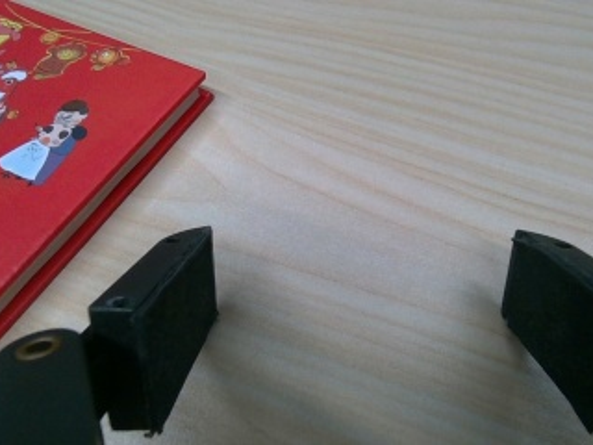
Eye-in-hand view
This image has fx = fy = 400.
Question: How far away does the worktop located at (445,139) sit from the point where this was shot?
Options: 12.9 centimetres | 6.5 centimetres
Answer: 12.9 centimetres

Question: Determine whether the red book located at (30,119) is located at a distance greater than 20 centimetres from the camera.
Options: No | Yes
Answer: No

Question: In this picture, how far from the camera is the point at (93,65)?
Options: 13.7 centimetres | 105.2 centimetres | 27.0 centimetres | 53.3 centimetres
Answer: 13.7 centimetres

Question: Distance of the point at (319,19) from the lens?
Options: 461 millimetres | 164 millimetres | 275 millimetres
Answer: 164 millimetres

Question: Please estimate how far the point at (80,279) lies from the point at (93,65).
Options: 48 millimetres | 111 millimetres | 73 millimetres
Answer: 73 millimetres

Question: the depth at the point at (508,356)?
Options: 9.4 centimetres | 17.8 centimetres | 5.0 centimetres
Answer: 9.4 centimetres

